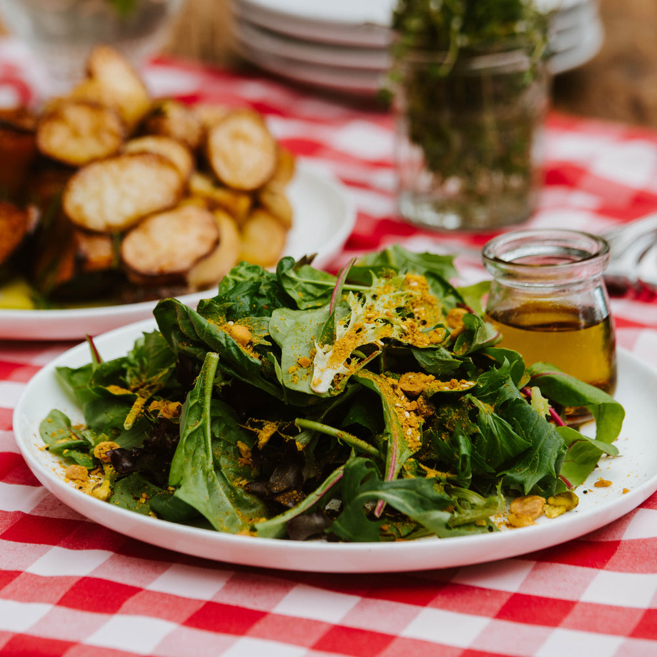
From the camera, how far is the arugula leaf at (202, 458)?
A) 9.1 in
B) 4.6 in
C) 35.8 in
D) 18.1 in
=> D)
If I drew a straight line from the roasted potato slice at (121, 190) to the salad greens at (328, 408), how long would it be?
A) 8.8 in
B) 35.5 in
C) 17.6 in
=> A)
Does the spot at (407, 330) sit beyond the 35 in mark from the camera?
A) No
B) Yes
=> A)
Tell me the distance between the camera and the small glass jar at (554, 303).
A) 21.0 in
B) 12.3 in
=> A)
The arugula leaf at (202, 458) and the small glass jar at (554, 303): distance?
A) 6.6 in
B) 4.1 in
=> A)
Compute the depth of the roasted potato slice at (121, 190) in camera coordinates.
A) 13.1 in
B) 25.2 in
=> B)
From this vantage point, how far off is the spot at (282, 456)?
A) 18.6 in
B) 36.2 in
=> A)
